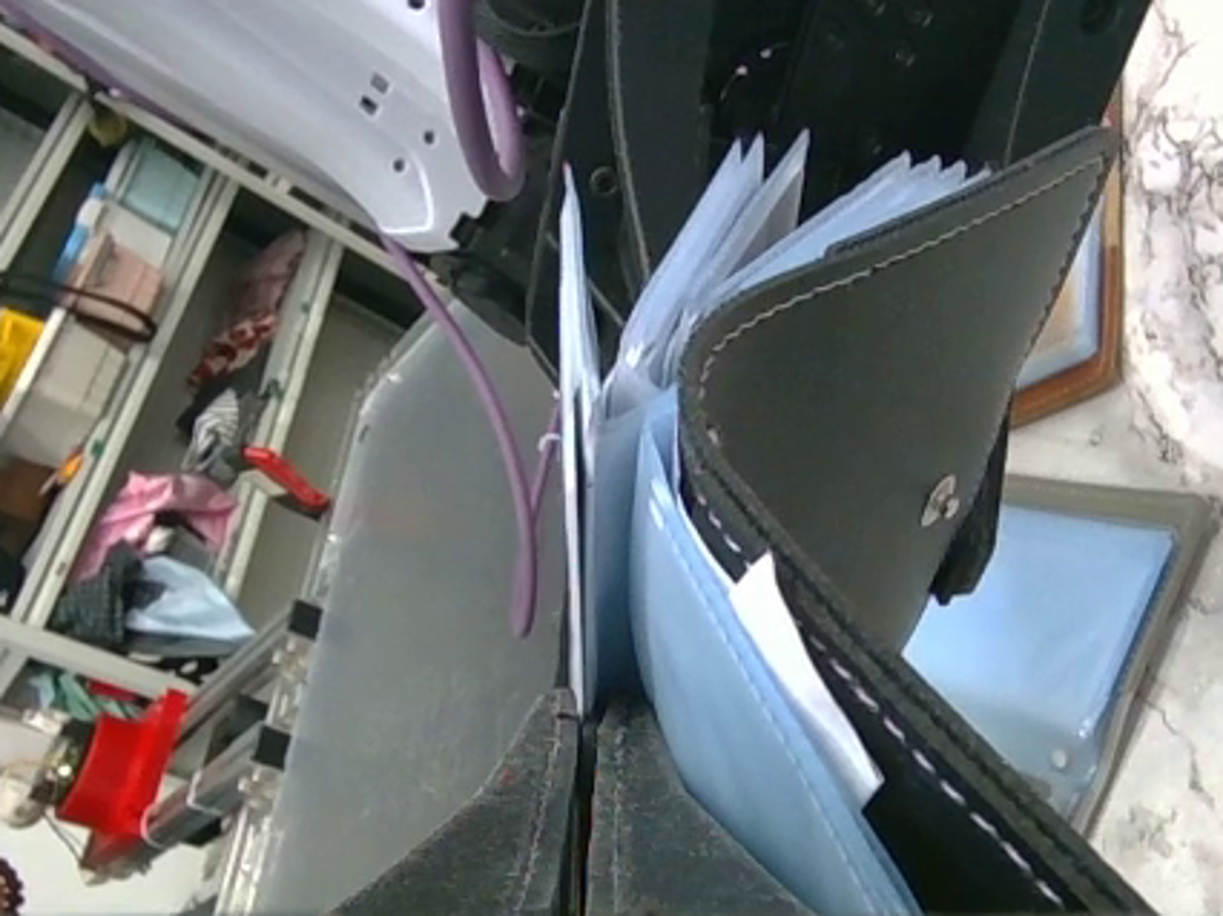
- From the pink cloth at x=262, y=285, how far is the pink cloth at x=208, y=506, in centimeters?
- 96.2 cm
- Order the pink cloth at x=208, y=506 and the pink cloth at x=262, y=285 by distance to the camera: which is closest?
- The pink cloth at x=208, y=506
